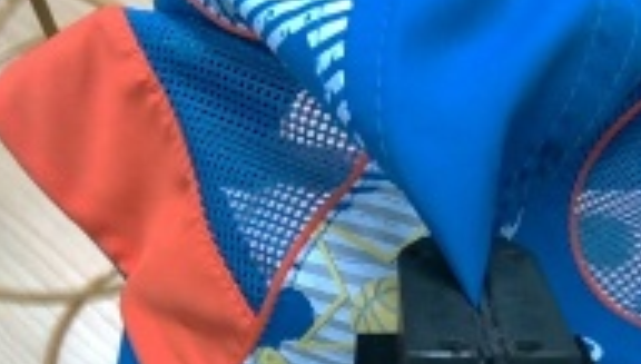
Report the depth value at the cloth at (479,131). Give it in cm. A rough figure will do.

10 centimeters

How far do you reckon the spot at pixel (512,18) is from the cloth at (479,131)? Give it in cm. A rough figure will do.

3 centimeters

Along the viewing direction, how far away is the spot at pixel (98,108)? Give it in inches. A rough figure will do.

6 inches

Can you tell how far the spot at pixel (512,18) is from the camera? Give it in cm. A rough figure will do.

12 centimeters

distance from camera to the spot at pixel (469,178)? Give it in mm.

99 millimeters

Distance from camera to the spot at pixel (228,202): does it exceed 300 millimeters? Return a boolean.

false

